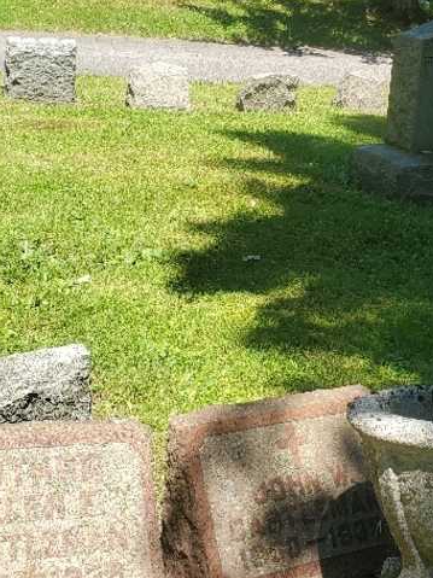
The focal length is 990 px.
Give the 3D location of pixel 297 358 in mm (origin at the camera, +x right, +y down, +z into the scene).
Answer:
(442, 381, 5379)

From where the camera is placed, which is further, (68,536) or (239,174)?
(239,174)

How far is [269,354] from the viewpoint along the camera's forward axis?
5.44m

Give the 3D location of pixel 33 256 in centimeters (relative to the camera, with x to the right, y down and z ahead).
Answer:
(-120, -22, 664)

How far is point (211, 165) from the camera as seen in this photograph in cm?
938

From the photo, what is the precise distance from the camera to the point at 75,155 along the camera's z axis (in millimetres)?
9329

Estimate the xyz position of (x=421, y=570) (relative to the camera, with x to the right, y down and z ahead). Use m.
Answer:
(0.64, 0.88, 3.05)

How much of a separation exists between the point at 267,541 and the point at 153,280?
10.2 ft

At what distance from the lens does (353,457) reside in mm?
3797

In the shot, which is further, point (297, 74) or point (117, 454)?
point (297, 74)

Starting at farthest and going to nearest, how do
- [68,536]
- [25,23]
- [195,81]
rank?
1. [25,23]
2. [195,81]
3. [68,536]

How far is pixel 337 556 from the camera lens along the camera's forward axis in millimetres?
3670

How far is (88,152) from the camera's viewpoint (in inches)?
373

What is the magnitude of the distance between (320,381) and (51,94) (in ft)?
24.2

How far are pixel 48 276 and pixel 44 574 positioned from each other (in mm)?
3193

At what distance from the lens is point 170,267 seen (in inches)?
266

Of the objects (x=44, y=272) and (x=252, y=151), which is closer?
(x=44, y=272)

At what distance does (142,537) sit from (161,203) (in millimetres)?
4838

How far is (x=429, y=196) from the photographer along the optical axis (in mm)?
8736

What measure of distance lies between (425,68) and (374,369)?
14.4ft

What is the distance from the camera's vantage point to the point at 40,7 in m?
18.1

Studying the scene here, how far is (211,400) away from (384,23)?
16987 millimetres

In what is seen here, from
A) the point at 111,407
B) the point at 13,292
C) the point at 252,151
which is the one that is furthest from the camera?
the point at 252,151
